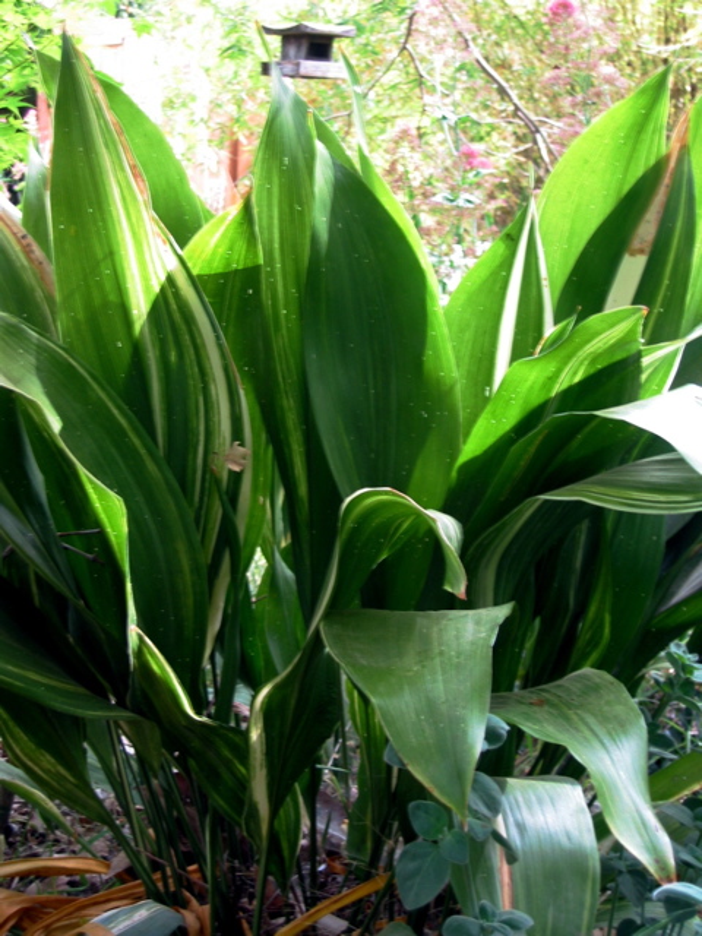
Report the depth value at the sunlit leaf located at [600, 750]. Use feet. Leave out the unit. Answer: 3.8
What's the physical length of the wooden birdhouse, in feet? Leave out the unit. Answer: 0.9
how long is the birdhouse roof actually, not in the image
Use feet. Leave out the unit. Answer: 0.8
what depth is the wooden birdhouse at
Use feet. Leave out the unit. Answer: 14.6
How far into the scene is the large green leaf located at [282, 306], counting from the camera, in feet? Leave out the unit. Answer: 4.4
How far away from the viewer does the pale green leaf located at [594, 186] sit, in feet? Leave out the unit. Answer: 4.9
